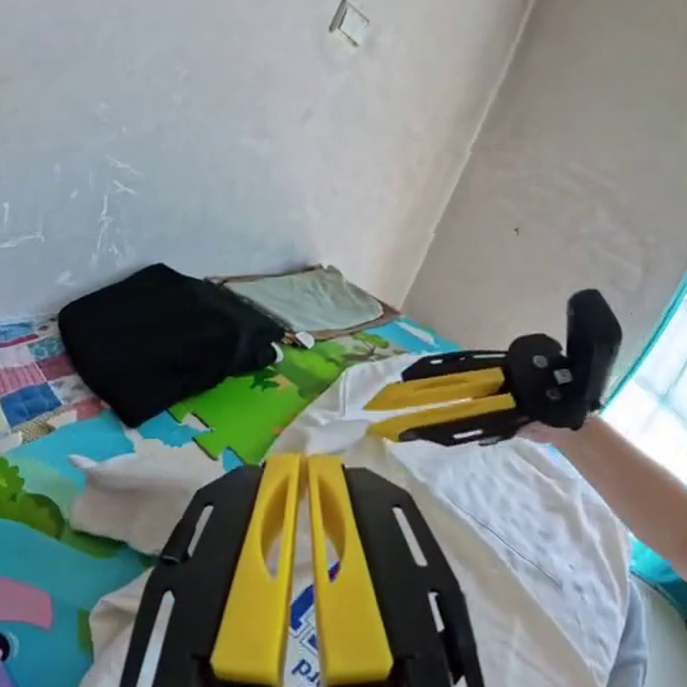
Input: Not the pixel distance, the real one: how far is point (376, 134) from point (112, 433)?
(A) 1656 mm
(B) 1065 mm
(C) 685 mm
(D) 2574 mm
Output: (B) 1065 mm
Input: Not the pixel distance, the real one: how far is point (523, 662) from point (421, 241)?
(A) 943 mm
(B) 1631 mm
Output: (B) 1631 mm
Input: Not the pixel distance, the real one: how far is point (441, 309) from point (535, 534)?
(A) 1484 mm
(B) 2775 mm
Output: (A) 1484 mm
